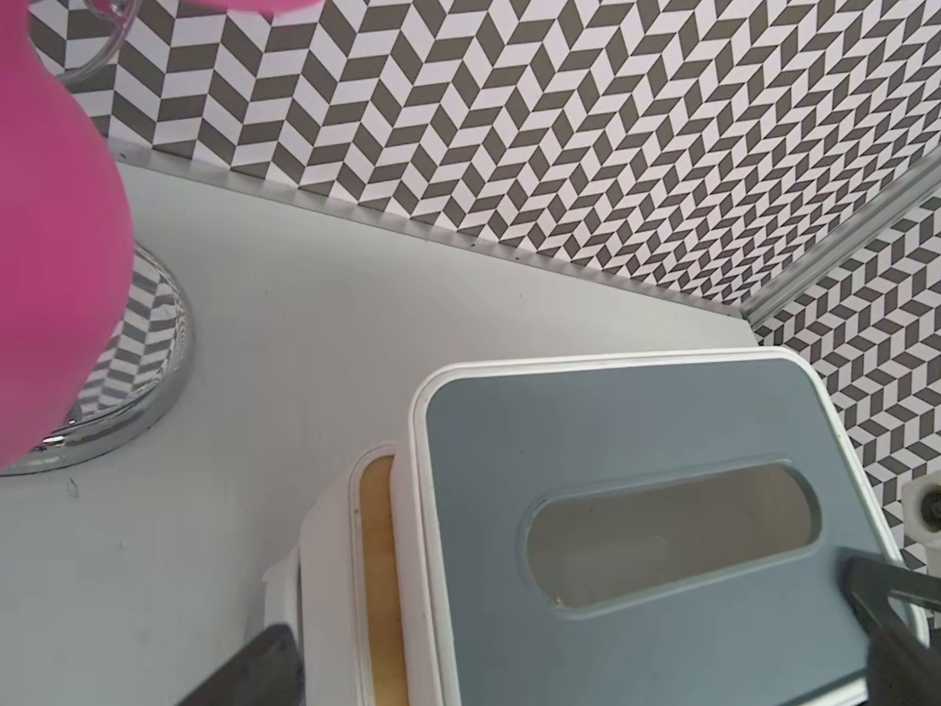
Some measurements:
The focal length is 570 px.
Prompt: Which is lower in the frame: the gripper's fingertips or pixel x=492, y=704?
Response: pixel x=492, y=704

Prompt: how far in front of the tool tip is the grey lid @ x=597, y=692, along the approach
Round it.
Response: 4 centimeters

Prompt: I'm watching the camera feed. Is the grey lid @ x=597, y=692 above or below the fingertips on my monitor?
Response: below

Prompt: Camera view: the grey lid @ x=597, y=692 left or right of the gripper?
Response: right

